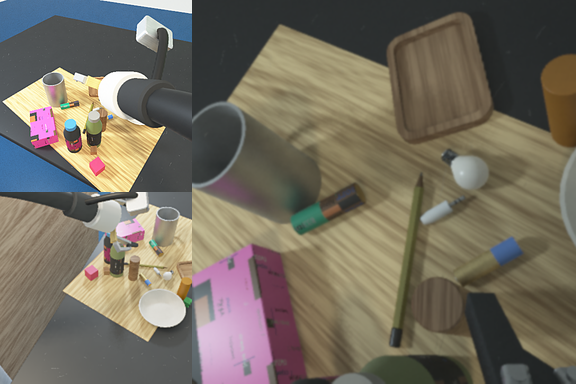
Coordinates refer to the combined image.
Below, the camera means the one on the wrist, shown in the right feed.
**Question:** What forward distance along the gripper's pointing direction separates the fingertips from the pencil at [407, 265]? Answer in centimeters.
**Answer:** 15.9 centimeters

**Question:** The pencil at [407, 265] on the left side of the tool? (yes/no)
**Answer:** No

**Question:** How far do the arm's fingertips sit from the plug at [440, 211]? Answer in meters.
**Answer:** 0.212 meters

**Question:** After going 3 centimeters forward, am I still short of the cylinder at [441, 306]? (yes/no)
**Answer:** Yes

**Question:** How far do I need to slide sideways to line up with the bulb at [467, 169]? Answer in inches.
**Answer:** Right 3.8 inches

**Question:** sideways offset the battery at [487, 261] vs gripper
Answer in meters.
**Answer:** Right 0.107 meters

